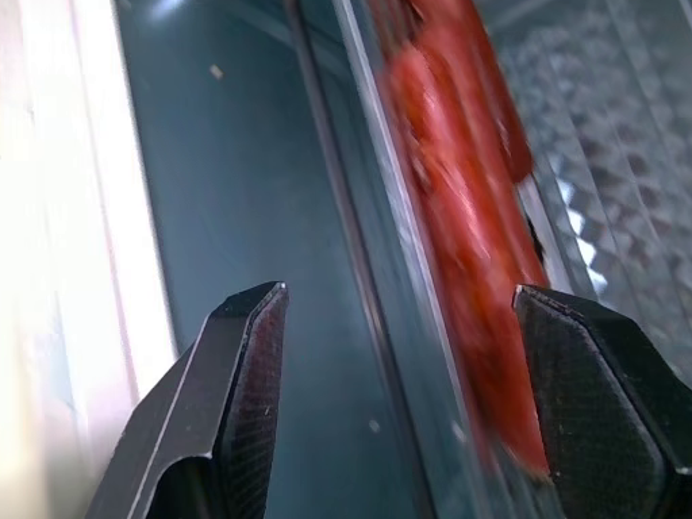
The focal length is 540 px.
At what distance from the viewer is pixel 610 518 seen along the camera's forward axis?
6.9 centimetres

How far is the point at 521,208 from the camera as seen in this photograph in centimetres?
12.9

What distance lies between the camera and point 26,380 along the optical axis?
12.6cm

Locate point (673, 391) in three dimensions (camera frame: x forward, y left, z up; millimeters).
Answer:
(68, -41, -17)

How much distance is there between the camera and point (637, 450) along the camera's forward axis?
0.206 ft

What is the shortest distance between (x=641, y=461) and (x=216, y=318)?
0.062 meters

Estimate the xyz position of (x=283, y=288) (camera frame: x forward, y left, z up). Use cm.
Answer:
(10.9, 1.3, -0.6)

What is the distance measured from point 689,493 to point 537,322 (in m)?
0.038

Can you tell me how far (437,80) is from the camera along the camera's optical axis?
133mm

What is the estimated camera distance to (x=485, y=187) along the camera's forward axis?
122mm

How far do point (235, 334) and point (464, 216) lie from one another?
0.063 meters

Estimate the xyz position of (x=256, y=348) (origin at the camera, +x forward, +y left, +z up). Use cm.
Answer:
(7.8, 1.3, -1.3)

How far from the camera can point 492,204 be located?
0.396 feet

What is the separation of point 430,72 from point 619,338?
8.3cm

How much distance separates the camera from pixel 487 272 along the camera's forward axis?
11.6cm

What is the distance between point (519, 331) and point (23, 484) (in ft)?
0.377

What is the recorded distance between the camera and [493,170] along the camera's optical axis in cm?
12.6
